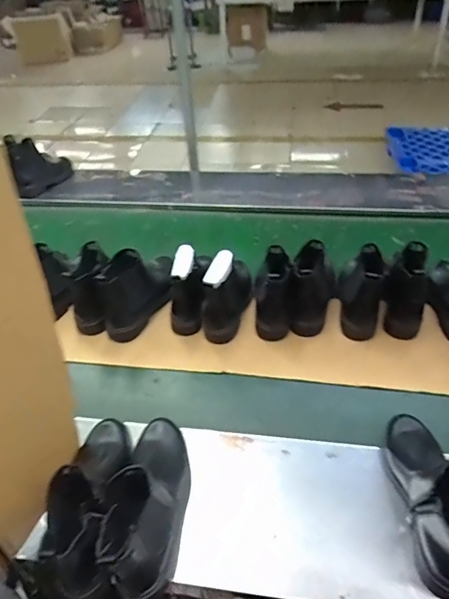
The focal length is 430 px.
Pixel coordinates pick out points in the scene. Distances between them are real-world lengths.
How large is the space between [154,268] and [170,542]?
0.59m

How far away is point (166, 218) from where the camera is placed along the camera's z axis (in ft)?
4.53

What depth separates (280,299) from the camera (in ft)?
2.90

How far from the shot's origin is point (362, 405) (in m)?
0.84

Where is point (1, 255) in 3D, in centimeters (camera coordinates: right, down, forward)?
(-25.6, -5.0, 49.7)

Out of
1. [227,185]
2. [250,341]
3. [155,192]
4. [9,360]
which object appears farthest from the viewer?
[227,185]

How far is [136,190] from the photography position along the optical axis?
150.4 centimetres

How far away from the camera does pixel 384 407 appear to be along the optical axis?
82.9 cm

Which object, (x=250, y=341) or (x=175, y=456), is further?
(x=250, y=341)

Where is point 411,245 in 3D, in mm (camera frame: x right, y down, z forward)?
(393, -113, 911)

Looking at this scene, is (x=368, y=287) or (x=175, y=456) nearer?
(x=175, y=456)

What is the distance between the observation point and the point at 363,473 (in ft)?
2.31

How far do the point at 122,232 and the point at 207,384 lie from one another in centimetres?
69.3

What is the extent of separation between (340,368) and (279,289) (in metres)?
0.23

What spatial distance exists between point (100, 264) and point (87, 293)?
7.5 centimetres

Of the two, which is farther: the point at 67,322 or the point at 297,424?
the point at 67,322

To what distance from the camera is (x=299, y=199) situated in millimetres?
1575

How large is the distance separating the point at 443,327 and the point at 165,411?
0.61m

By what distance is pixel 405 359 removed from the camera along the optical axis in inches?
35.55

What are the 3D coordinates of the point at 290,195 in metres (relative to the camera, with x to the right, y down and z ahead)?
(0.242, -0.379, 1.578)

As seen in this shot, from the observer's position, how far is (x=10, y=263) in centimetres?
50.6

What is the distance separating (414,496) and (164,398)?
1.607 feet

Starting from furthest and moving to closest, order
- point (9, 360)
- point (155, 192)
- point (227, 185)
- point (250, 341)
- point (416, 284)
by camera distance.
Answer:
point (227, 185)
point (155, 192)
point (250, 341)
point (416, 284)
point (9, 360)
